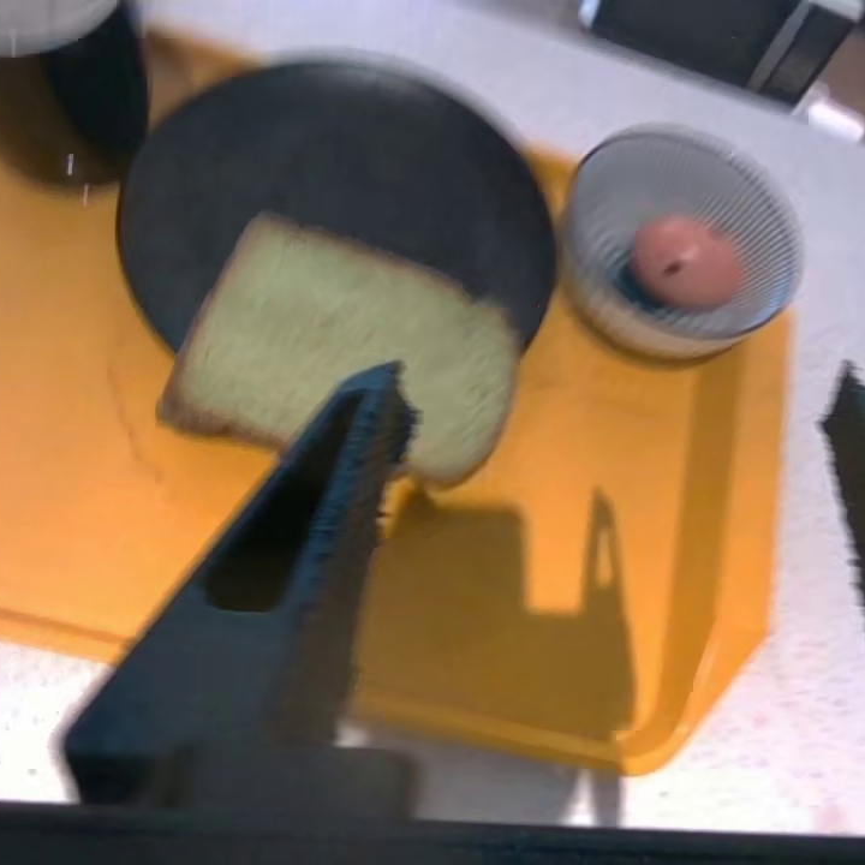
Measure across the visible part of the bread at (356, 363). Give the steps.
Physical size ≈ 13.2 cm
Edges: (200, 314), (508, 412)
Size in the image = √((508 − 200)² + (412 − 314)²) = 323 px
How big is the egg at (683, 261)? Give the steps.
Physical size ≈ 5.5 cm
Edges: (632, 251), (742, 273)
Size in the image = √((742 − 632)² + (273 − 251)²) = 112 px
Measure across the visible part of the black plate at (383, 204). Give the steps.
Physical size ≈ 19.4 cm
Edges: (119, 204), (544, 204)
Size in the image = 544 − 119 = 425 px
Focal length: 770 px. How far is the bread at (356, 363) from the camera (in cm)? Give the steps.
Depth = focal length × physical size ÷ size in the image = 770 × 13.2 ÷ 323 = 31.5 cm
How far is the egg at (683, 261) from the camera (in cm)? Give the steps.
Depth = focal length × physical size ÷ size in the image = 770 × 5.5 ÷ 112 = 37.8 cm
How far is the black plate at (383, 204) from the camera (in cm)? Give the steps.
Depth = focal length × physical size ÷ size in the image = 770 × 19.4 ÷ 425 = 35.1 cm
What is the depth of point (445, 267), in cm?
37.2
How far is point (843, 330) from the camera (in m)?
0.44
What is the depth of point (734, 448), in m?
0.36
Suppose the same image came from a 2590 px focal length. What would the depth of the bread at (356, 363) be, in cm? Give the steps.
Depth = focal length × physical size ÷ size in the image = 2590 × 13.2 ÷ 323 = 105.8 cm
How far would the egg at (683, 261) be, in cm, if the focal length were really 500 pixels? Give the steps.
Depth = focal length × physical size ÷ size in the image = 500 × 5.5 ÷ 112 = 24.6 cm
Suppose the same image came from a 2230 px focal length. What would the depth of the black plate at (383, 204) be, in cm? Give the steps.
Depth = focal length × physical size ÷ size in the image = 2230 × 19.4 ÷ 425 = 101.8 cm
